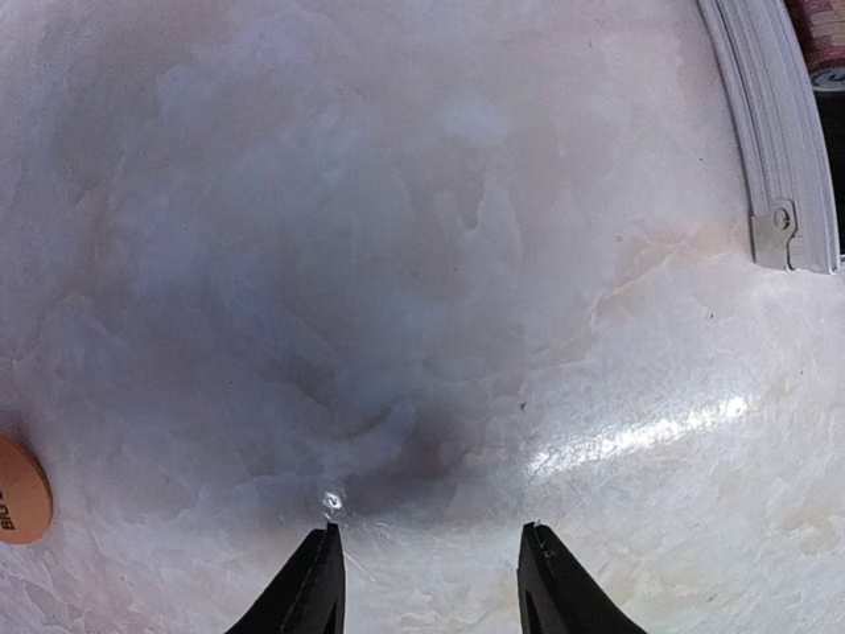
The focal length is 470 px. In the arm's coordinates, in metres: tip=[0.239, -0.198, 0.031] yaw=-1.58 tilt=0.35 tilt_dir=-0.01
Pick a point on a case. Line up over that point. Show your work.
Case: pixel (773, 132)
Where the gripper would land: (428, 494)
Gap right in the picture: about 0.090 m
Gap up in the picture: about 0.097 m
Picture right, in the arm's axes = (cos(yaw), sin(yaw)) = (cos(-1.58), sin(-1.58)) = (-0.009, -1.000)
Picture up, in the arm's axes = (-sin(yaw), cos(yaw)) = (1.000, -0.009)
Move = gap right * picture right + gap up * picture up = 0.090 * (-0.009, -1.000) + 0.097 * (1.000, -0.009) = (0.096, -0.091) m
New position = tip + move = (0.239, -0.198) + (0.096, -0.091) = (0.335, -0.289) m
Length of the move = sqrt(0.096^2 + (-0.091)^2) = 0.132 m
Lined up before moving (within 0.02 m)? 0.132 >= 0.02, so no
